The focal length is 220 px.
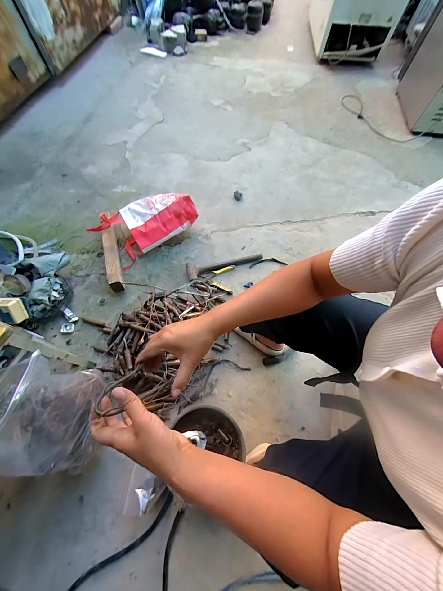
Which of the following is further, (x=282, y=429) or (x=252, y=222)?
(x=252, y=222)

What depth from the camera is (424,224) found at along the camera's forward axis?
0.20m

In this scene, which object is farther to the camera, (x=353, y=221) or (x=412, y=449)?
(x=353, y=221)

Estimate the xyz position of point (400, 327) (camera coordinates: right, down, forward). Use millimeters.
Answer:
(192, 35, 241)

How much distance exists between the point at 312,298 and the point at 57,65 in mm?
2114

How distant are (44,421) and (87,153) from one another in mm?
1447

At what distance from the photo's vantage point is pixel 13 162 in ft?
4.01

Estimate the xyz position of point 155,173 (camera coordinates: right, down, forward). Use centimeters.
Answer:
(-40.0, -73.5, 135.7)

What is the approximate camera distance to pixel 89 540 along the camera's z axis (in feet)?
2.11

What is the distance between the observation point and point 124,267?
1.03 meters

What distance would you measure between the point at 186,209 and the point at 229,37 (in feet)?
5.57

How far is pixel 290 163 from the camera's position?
4.656 feet

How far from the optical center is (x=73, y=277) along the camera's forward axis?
1.00 meters

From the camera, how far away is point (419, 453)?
0.660 ft

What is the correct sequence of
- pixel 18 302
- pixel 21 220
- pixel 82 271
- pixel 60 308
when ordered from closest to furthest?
pixel 18 302 → pixel 60 308 → pixel 82 271 → pixel 21 220

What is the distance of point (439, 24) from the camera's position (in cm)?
141.2

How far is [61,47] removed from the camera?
4.526 ft

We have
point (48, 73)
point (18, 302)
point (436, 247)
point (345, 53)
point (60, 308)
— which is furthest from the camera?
point (345, 53)

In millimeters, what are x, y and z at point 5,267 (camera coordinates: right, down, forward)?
(-806, -106, 837)

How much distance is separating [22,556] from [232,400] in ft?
2.33

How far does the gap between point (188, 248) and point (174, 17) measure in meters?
1.98

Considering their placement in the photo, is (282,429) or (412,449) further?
(282,429)

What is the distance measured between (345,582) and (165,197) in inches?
45.54
